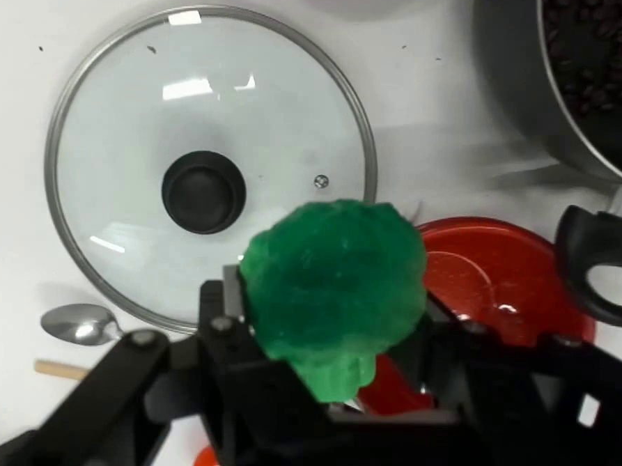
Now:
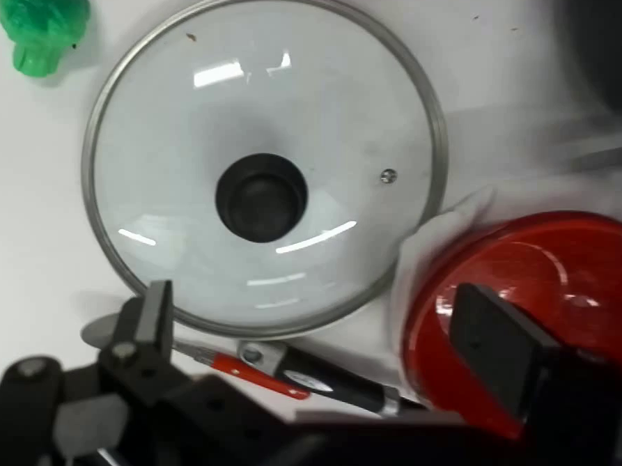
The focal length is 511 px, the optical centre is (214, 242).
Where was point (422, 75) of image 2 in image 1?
[354, 94]
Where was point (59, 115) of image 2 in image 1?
[32, 115]
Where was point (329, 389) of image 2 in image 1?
hidden
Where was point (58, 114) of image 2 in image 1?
[31, 115]
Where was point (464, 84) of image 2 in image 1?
[392, 104]
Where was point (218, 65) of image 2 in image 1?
[173, 77]
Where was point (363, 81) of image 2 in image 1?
[301, 96]
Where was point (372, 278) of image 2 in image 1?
hidden
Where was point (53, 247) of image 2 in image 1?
[20, 238]
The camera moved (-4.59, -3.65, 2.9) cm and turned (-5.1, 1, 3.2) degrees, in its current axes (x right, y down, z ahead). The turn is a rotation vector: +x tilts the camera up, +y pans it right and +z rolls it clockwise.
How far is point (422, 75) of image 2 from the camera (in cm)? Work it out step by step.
Match in image 1: (354, 94)
Lens distortion: small
With the camera's turn undone = (354, 94) rotated by (5.1, -1, -3.2) degrees = (339, 36)
Disparity in x = 339 − 422 = -83 px
Pixels from centre = 339 − 214 = 125 px
Depth = (focal length × move right − pixels from centre × move ahead) / disparity = (511 × (-4.59) − 125 × 2.9) / (-83) = (-2345.49 − 362.5) / (-83) = -2707.99 / (-83) = 32.6 cm
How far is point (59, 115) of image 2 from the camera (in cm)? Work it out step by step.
Match in image 1: (32, 115)
Lens distortion: small
With the camera's turn undone = (32, 115) rotated by (5.1, -1, -3.2) degrees = (9, 76)
Disparity in x = 9 − 59 = -50 px
Pixels from centre = 9 − 214 = -205 px
Depth = (focal length × move right − pixels from centre × move ahead) / disparity = (511 × (-4.59) − (-205) × 2.9) / (-50) = (-2345.49 − (-594.5)) / (-50) = -1750.99 / (-50) = 35.0 cm
